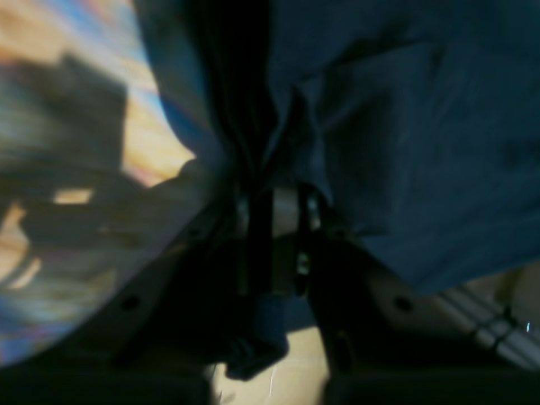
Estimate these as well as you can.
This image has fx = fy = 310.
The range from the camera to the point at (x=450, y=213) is 7.5 inches.
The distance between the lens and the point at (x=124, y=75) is 4.1 inches.
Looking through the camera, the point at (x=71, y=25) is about 3.7 inches away.
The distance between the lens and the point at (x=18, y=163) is 4.1 inches.
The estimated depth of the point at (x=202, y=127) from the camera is 4.7 inches.
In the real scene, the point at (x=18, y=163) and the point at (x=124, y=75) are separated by 1.8 inches, point to point.
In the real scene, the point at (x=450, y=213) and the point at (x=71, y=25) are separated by 8.3 inches, point to point.
